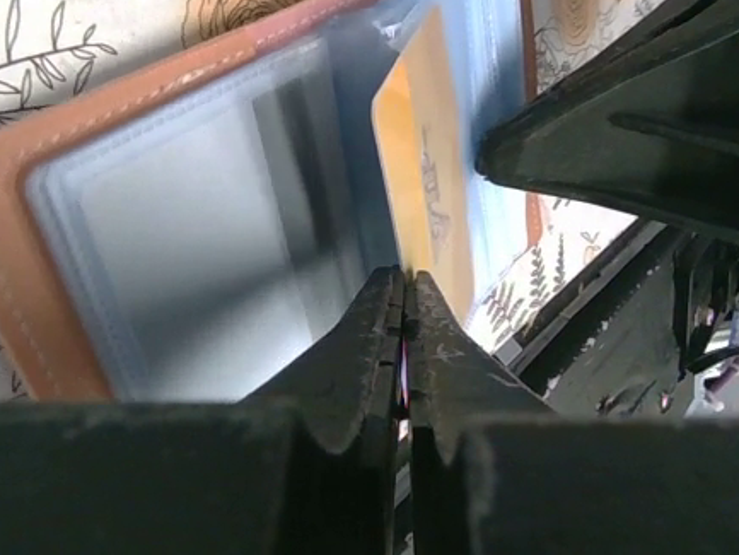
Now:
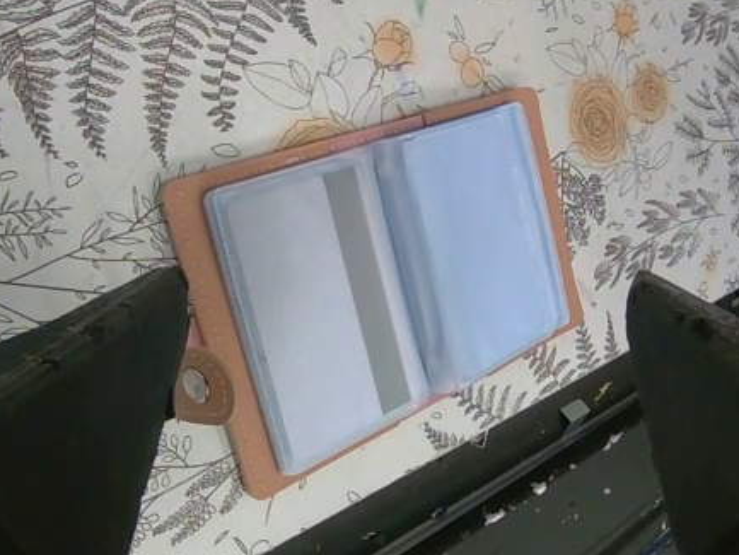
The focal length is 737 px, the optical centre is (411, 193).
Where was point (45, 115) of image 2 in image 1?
out of view
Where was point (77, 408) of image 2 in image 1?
on the gripper
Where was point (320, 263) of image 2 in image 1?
[266, 194]
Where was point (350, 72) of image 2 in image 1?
out of view
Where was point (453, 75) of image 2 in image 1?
out of view
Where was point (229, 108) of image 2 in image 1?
out of view
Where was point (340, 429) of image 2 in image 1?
hidden
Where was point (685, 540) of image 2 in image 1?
on the gripper
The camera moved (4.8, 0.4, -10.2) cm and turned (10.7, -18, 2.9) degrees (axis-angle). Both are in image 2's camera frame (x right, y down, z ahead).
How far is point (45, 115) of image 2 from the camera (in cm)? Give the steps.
Same point in image 1: out of view, so can't triangulate
Depth by eye ≈ 20.2 cm
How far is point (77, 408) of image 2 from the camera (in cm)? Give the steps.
Same point in image 1: it moves with the camera, so can't triangulate
Depth by eye ≈ 10.1 cm
